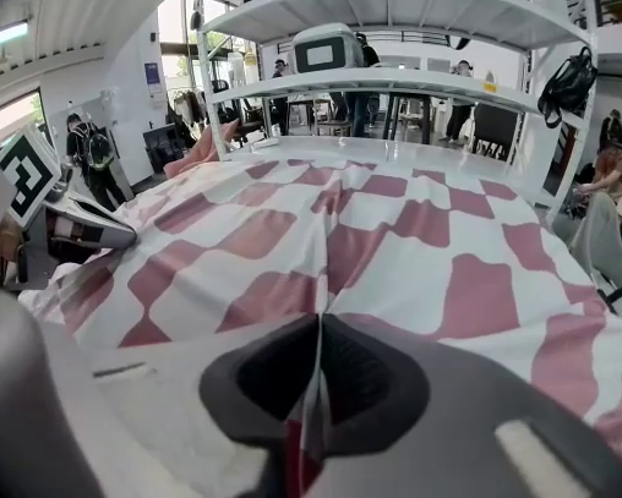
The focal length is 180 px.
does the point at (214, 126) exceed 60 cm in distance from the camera Yes
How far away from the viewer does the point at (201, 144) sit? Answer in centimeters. About 180.0 cm
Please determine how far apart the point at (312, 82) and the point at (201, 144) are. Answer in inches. About 71.4 in
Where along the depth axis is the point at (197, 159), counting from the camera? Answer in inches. About 70.0 in
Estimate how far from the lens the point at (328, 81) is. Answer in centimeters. About 60.9 cm
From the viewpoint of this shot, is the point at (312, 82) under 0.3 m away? No
